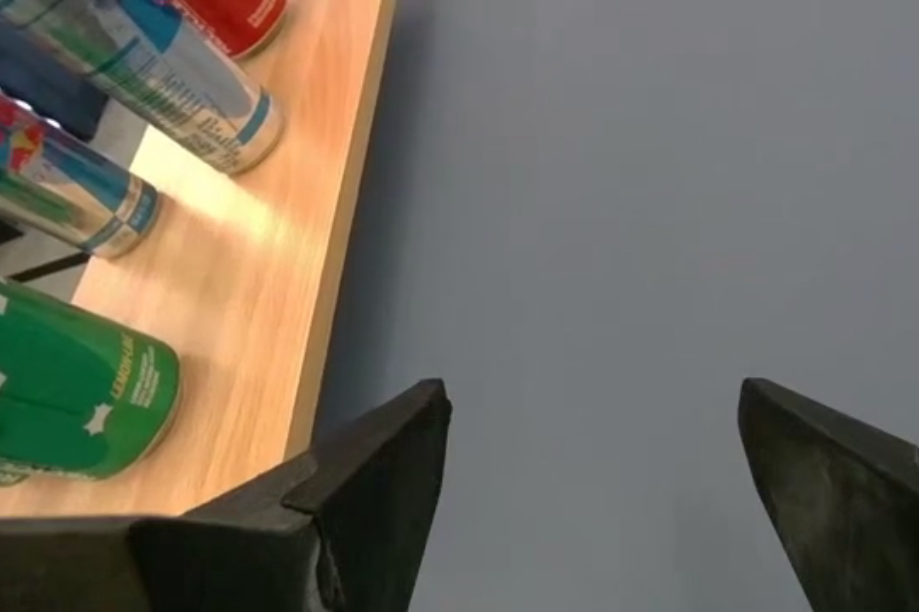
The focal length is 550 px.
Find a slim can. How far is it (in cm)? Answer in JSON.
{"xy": [70, 194], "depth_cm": 28.4}
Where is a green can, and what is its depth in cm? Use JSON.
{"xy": [85, 374], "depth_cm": 21.0}
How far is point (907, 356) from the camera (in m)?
0.183
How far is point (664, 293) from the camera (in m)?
0.229
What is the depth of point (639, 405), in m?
0.211
